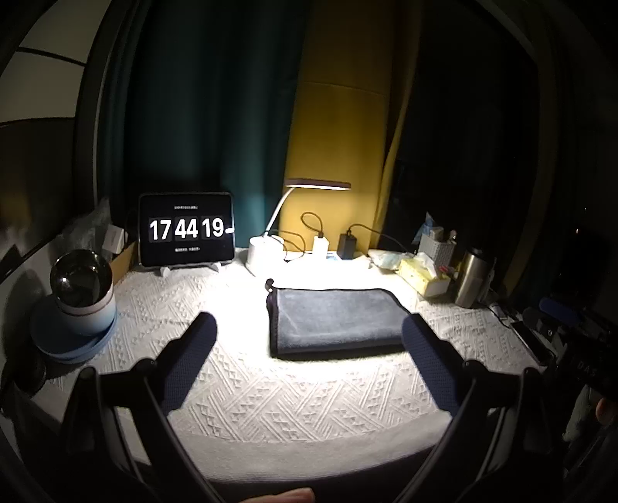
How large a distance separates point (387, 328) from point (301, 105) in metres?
0.55

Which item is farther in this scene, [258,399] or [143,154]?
[143,154]

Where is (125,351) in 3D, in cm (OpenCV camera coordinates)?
(-29.4, 16.3, 27.1)

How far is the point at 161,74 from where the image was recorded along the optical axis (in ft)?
1.26

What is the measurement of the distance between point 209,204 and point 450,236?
0.76 m

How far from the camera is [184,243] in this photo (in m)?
0.53

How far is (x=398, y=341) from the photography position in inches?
15.75

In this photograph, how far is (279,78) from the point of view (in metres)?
0.49

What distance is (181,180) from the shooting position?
1.785ft

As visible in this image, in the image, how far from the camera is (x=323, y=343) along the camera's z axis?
37.0 centimetres

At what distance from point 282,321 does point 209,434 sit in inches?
9.23

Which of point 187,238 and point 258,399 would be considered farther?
point 187,238

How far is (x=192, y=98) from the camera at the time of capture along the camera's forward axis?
460mm

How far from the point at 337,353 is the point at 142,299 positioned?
397mm

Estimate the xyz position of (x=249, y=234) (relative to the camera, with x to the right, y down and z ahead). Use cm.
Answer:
(-16.4, -4.5, 65.7)

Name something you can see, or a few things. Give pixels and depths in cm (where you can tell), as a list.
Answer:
- lit desk lamp (267, 247): 58.3 cm
- grey towel (335, 320): 45.0 cm
- blue plate (50, 329)
- white patterned cloth (271, 395): 28.4 cm
- tablet clock (187, 228): 53.1 cm

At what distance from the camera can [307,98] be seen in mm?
505
